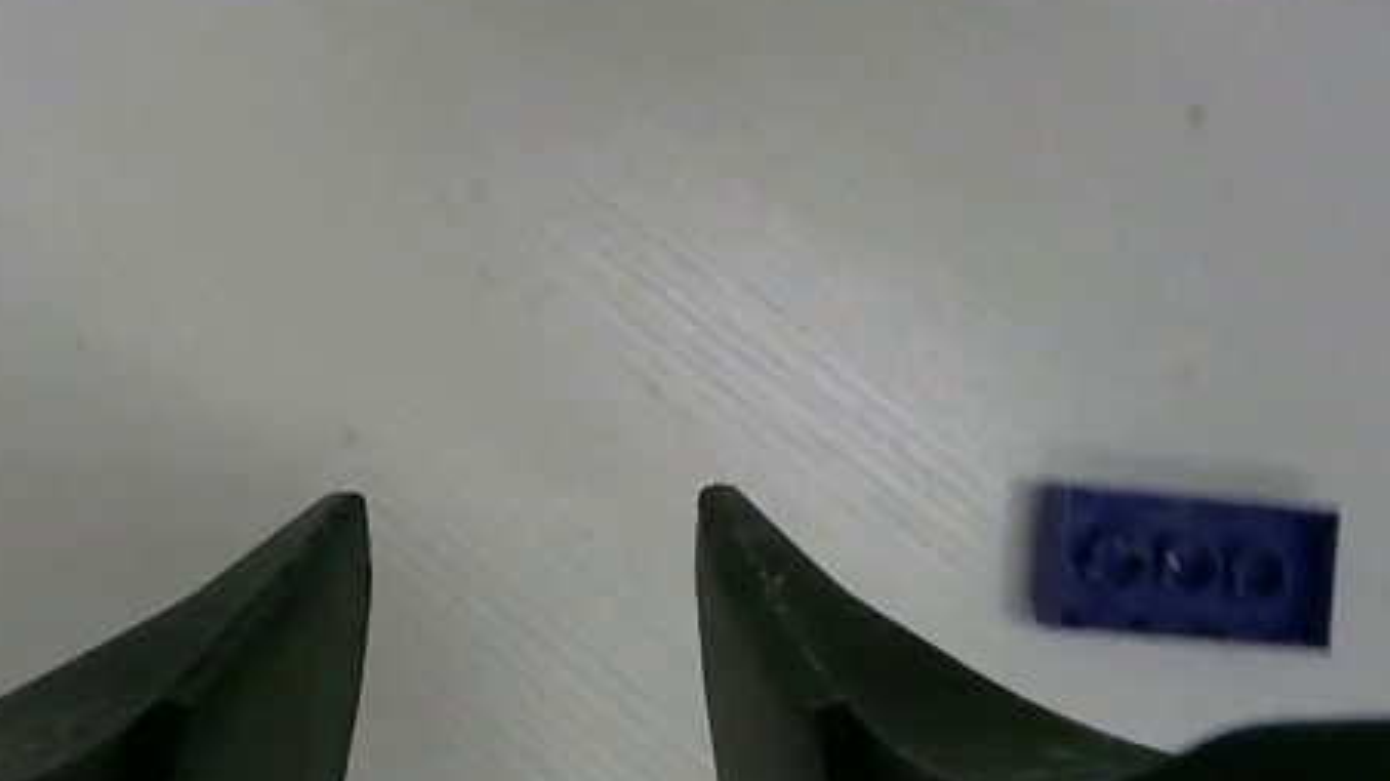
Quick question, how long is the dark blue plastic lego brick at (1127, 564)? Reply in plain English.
Around 6.6 cm long.
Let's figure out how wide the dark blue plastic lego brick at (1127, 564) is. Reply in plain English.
3.0 cm wide.
